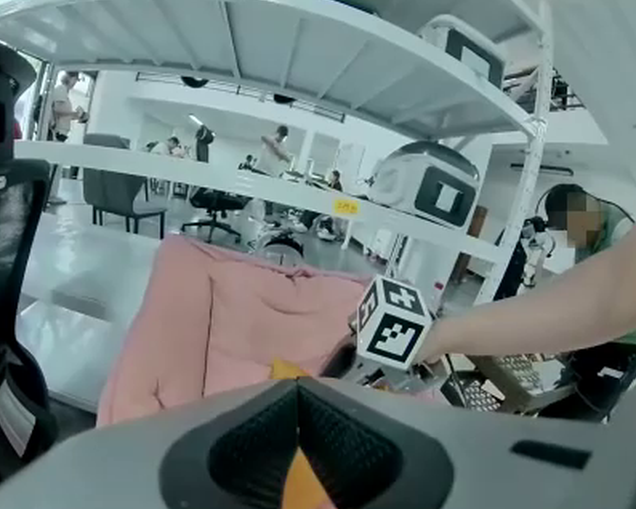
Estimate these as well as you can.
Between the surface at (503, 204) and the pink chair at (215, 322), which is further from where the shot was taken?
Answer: the surface at (503, 204)
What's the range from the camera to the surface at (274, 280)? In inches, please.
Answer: roughly 20.7 inches
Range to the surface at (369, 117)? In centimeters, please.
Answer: roughly 103.8 centimeters
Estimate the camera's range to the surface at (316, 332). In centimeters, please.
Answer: roughly 53.4 centimeters
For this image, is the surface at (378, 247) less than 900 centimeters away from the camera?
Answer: yes
